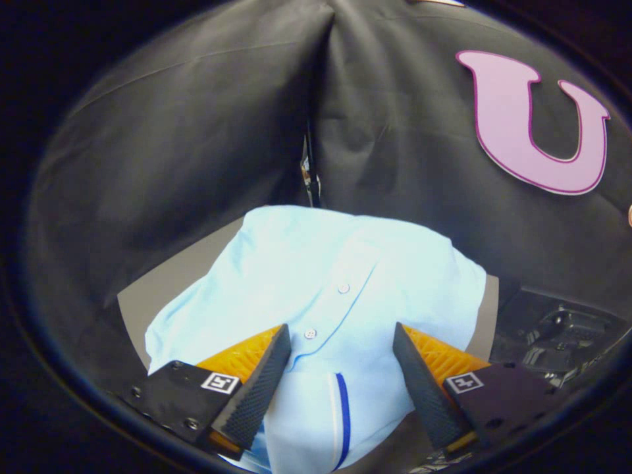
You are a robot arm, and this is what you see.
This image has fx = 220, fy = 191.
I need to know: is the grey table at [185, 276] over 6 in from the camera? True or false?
true
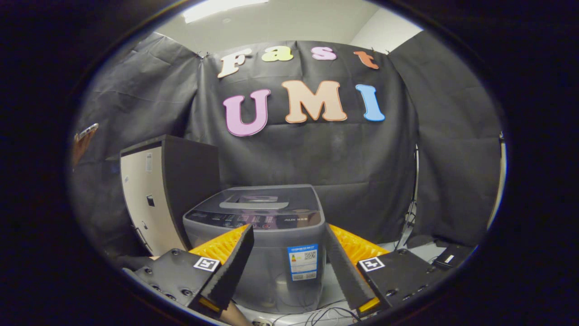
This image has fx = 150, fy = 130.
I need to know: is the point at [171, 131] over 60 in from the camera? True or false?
false
